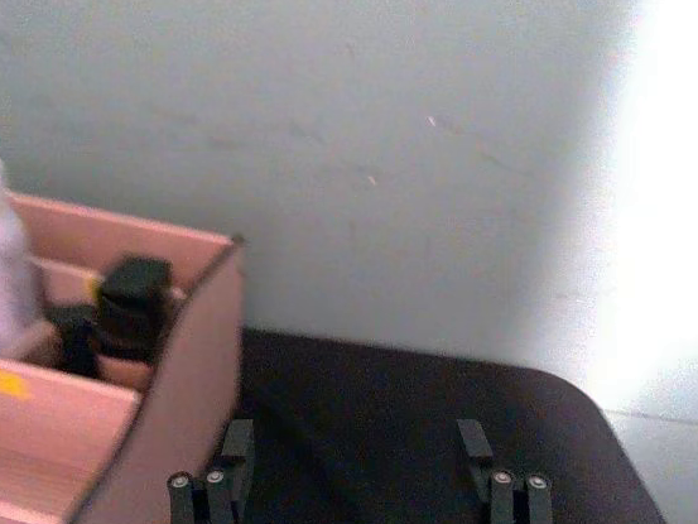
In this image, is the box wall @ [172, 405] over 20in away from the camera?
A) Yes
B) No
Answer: B
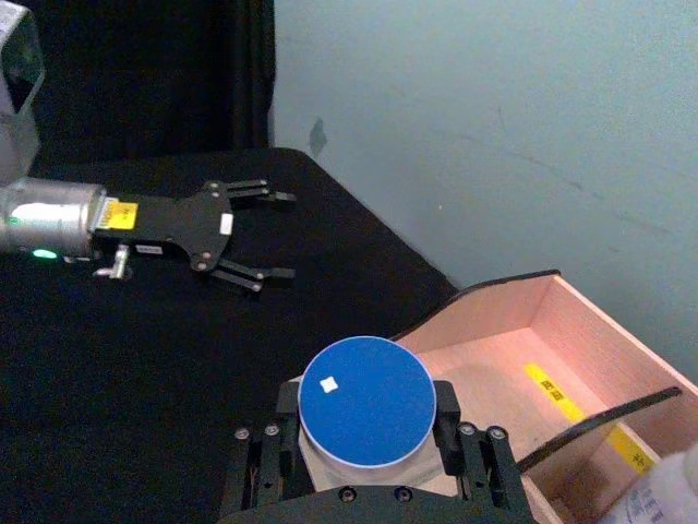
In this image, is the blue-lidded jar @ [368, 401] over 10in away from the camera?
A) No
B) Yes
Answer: A
